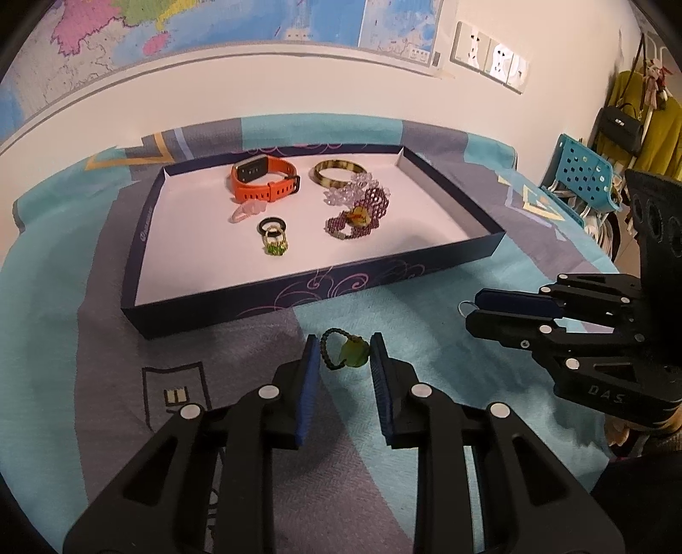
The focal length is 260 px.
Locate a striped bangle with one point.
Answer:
(339, 173)

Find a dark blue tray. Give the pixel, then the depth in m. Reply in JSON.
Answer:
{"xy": [239, 305], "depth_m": 0.138}

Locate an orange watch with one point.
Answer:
[264, 177]

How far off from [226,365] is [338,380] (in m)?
0.063

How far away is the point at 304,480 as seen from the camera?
9.4cm

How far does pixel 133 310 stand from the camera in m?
0.106

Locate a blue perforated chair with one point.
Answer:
(584, 171)

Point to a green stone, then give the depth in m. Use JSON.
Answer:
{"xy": [346, 355], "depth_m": 0.122}

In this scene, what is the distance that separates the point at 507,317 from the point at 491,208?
23.0 cm

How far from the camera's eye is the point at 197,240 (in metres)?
0.183

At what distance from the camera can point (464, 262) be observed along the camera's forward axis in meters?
0.210

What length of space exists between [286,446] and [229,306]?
0.089 meters

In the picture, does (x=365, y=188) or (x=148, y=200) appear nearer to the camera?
(x=148, y=200)

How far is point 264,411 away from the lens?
0.228 feet

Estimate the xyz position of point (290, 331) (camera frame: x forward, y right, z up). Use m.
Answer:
(0.149, -0.031, -0.033)

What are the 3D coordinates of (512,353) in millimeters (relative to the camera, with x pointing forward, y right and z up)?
(157, 123, -57)

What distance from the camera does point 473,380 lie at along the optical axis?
141 millimetres

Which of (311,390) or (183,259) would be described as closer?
(311,390)

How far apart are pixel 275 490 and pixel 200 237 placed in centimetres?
18.3

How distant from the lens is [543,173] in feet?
2.132

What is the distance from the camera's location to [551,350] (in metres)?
0.093

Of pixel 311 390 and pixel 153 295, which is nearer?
pixel 311 390
